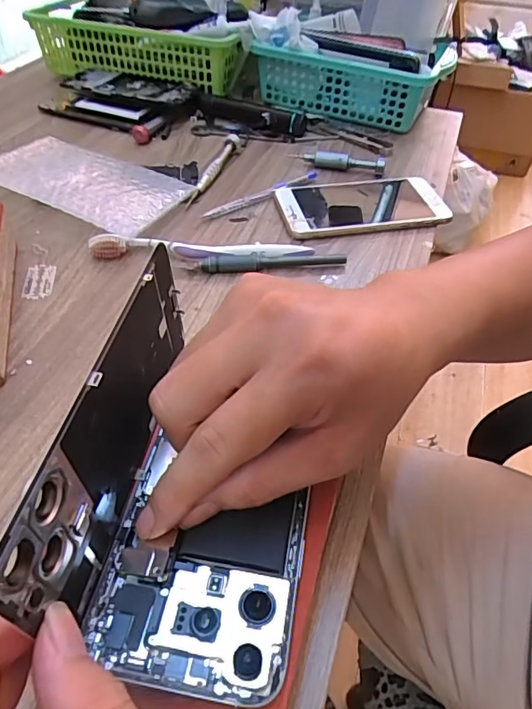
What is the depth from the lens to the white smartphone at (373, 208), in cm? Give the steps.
Opposite edges: (280, 215), (444, 201)
True size parallel to the image plane ~ 15.5 cm
Size in the image = sqrt((444 - 280)**2 + (215 - 201)**2) = 165 px
Focal length ~ 510 px
Depth = focal length * true size / size in the image = 510 * 15.5 / 165 = 47.9 cm
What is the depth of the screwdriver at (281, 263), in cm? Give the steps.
Opposite edges: (198, 265), (347, 261)
True size parallel to the image plane ~ 12.0 cm
Size in the image = sqrt((347 - 198)**2 + (265 - 261)**2) = 149 px
Depth = focal length * true size / size in the image = 510 * 12.0 / 149 = 41.1 cm
